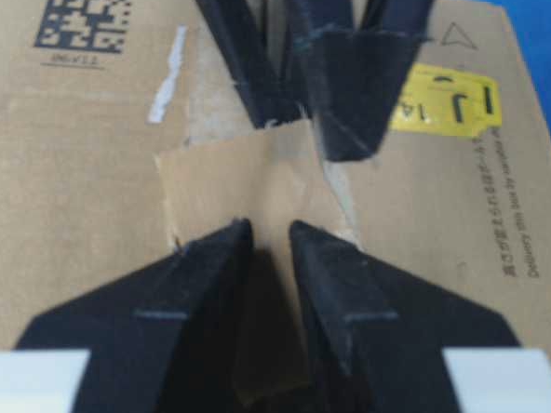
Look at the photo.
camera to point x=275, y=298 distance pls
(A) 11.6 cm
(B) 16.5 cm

B

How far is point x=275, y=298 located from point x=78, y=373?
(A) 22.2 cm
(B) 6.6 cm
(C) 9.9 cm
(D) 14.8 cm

C

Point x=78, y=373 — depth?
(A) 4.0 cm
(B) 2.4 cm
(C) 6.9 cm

C

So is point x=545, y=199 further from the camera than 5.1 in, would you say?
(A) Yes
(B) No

A

